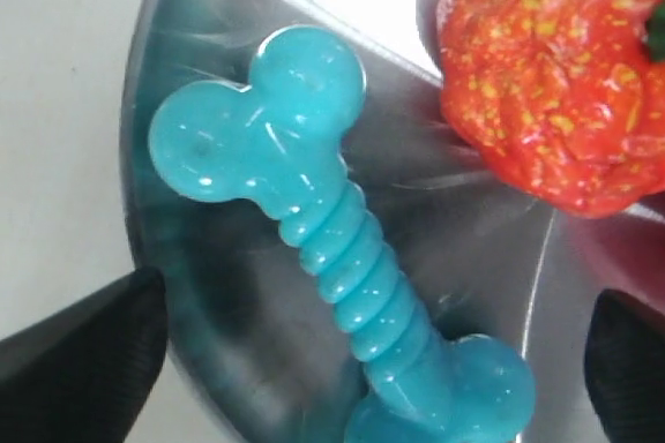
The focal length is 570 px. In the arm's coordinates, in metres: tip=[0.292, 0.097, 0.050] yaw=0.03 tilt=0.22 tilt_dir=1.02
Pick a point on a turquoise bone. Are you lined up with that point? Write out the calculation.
Turquoise bone: pixel (348, 253)
Where the gripper would land: (356, 280)
Offset right in the image ≈ -0.002 m
Offset up in the image ≈ 0.008 m
Image right, in the arm's axes = (cos(yaw), sin(yaw)) = (cos(0.03), sin(0.03)) = (1.000, 0.030)
Image up, in the arm's axes = (-sin(yaw), cos(yaw)) = (-0.030, 1.000)
Move = offset right * image right + offset up * image up = -0.002 * (1.000, 0.030) + 0.008 * (-0.030, 1.000) = (-0.002, 0.008) m
Goal = tip + move = (0.292, 0.097) + (-0.002, 0.008) = (0.290, 0.105) m
Distance to move = sqrt((-0.002)^2 + 0.008^2) = 0.008 m
Lined up (within 0.02 m)? 0.008 < 0.02, so yes
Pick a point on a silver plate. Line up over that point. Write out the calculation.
Silver plate: pixel (497, 258)
Where the gripper would land: (356, 280)
Offset right in the image ≈ 0.048 m
Offset up in the image ≈ -0.002 m
Image right, in the arm's axes = (cos(yaw), sin(yaw)) = (cos(0.03), sin(0.03)) = (1.000, 0.030)
Image up, in the arm's axes = (-sin(yaw), cos(yaw)) = (-0.030, 1.000)
Move = offset right * image right + offset up * image up = 0.048 * (1.000, 0.030) + (-0.002) * (-0.030, 1.000) = (0.048, -0.001) m
Goal = tip + move = (0.292, 0.097) + (0.048, -0.001) = (0.340, 0.096) m
Distance to move = sqrt(0.048^2 + (-0.001)^2) = 0.048 m
Lined up before moving (within 0.02 m)? 0.048 >= 0.02, so no
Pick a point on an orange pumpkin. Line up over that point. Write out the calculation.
Orange pumpkin: pixel (577, 75)
Where the gripper would land: (356, 280)
Offset right in the image ≈ 0.044 m
Offset up in the image ≈ 0.056 m
Image right, in the arm's axes = (cos(yaw), sin(yaw)) = (cos(0.03), sin(0.03)) = (1.000, 0.030)
Image up, in the arm's axes = (-sin(yaw), cos(yaw)) = (-0.030, 1.000)
Move = offset right * image right + offset up * image up = 0.044 * (1.000, 0.030) + 0.056 * (-0.030, 1.000) = (0.042, 0.057) m
Goal = tip + move = (0.292, 0.097) + (0.042, 0.057) = (0.334, 0.154) m
Distance to move = sqrt(0.042^2 + 0.057^2) = 0.071 m
Lined up before moving (within 0.02 m)? 0.071 >= 0.02, so no
